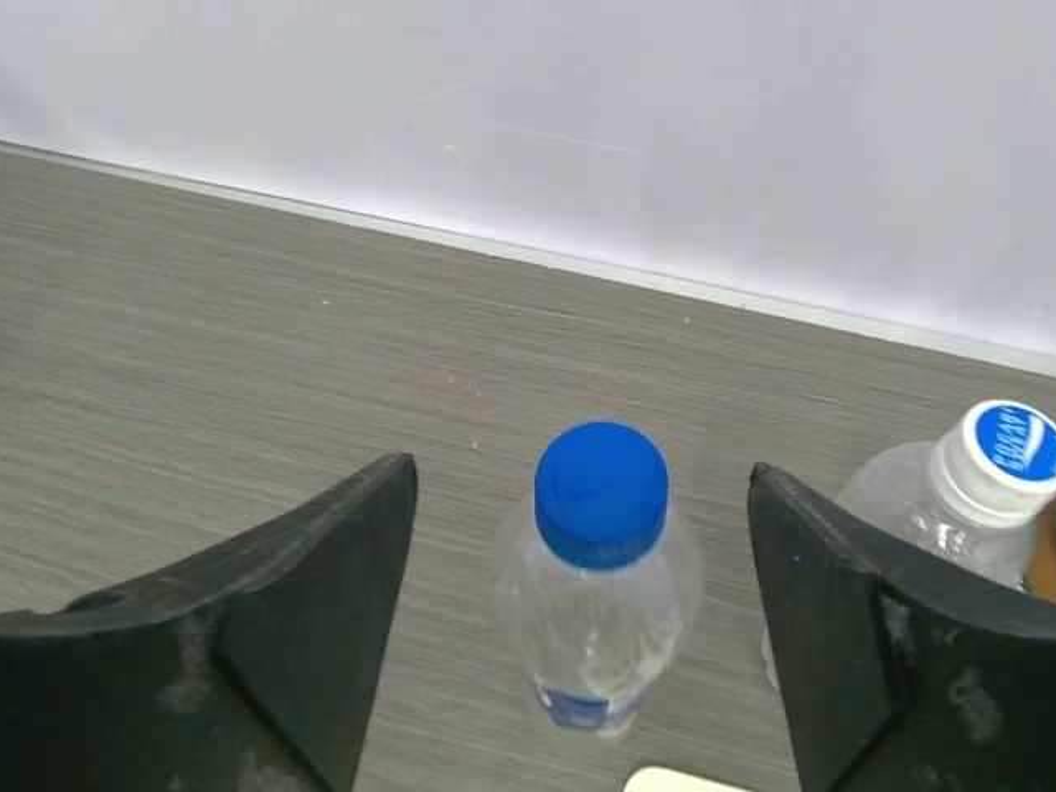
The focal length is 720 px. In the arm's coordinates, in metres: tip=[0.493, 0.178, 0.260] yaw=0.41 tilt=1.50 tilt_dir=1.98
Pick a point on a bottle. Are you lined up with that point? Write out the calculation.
Bottle: pixel (599, 570)
Spot straight below the gripper: (576, 486)
Offset right in the image ≈ 0.005 m
Offset up in the image ≈ -0.012 m
Image right, in the arm's axes = (cos(yaw), sin(yaw)) = (cos(0.41), sin(0.41)) = (0.917, 0.399)
Image up, in the arm's axes = (-sin(yaw), cos(yaw)) = (-0.399, 0.917)
Move = offset right × image right + offset up × image up = 0.005 × (0.917, 0.399) + (-0.012) × (-0.399, 0.917) = (0.009, -0.009) m
Goal = tip + move = (0.493, 0.178) + (0.009, -0.009) = (0.502, 0.169) m
Distance to move = √(0.009² + (-0.009)²) = 0.013 m
Lined up (within 0.02 m)? 0.013 < 0.02, so yes
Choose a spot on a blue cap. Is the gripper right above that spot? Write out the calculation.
Blue cap: pixel (599, 479)
Spot straight below the gripper: (576, 486)
Offset right in the image ≈ 0.004 m
Offset up in the image ≈ 0.002 m
Image right, in the arm's axes = (cos(yaw), sin(yaw)) = (cos(0.41), sin(0.41)) = (0.917, 0.399)
Image up, in the arm's axes = (-sin(yaw), cos(yaw)) = (-0.399, 0.917)
Move = offset right × image right + offset up × image up = 0.004 × (0.917, 0.399) + 0.002 × (-0.399, 0.917) = (0.003, 0.003) m
Goal = tip + move = (0.493, 0.178) + (0.003, 0.003) = (0.496, 0.181) m
Distance to move = √(0.003² + 0.003²) = 0.004 m
Lined up (within 0.02 m)? 0.004 < 0.02, so yes
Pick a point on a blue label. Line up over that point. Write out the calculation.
Blue label: pixel (1022, 441)
Spot straight below the gripper: (576, 486)
Offset right in the image ≈ 0.121 m
Offset up in the image ≈ 0.030 m
Image right, in the arm's axes = (cos(yaw), sin(yaw)) = (cos(0.41), sin(0.41)) = (0.917, 0.399)
Image up, in the arm's axes = (-sin(yaw), cos(yaw)) = (-0.399, 0.917)
Move = offset right × image right + offset up × image up = 0.121 × (0.917, 0.399) + 0.030 × (-0.399, 0.917) = (0.099, 0.076) m
Goal = tip + move = (0.493, 0.178) + (0.099, 0.076) = (0.592, 0.254) m
Distance to move = √(0.099² + 0.076²) = 0.125 m
Lined up already (within 0.02 m)? 0.125 ≥ 0.02, so no
